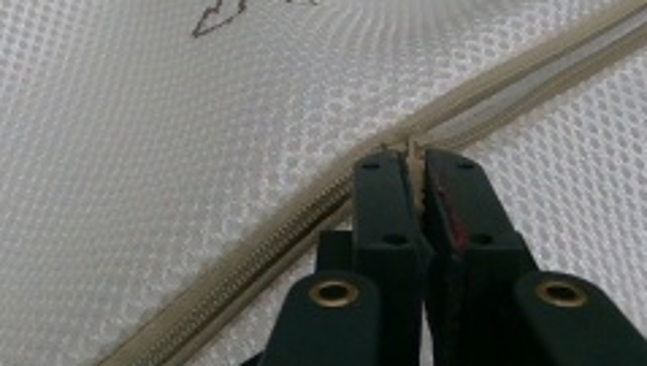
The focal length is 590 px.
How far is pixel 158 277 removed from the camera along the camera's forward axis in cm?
12.1

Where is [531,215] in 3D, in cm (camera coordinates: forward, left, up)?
(13.5, -4.9, -0.8)

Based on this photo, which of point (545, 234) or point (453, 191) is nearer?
point (453, 191)

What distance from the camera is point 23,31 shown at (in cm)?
20.2

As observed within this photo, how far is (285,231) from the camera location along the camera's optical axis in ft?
0.397

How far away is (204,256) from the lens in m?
0.119

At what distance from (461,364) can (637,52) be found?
0.432 feet

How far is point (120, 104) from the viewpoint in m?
0.193

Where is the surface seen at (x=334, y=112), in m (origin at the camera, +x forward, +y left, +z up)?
(0.137, -0.003, 0.016)

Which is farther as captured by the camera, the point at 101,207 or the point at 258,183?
the point at 101,207

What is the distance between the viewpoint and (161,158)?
171 millimetres

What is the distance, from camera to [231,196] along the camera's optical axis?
12.7cm

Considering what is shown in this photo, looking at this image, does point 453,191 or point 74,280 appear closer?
point 453,191

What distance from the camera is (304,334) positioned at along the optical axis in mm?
65

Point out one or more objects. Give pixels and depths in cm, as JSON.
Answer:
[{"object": "zipper", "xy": [591, 25], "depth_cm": 16.5}]

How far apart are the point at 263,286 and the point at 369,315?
0.058 m

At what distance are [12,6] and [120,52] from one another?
0.039 meters

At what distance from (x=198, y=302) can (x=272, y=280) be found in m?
0.015
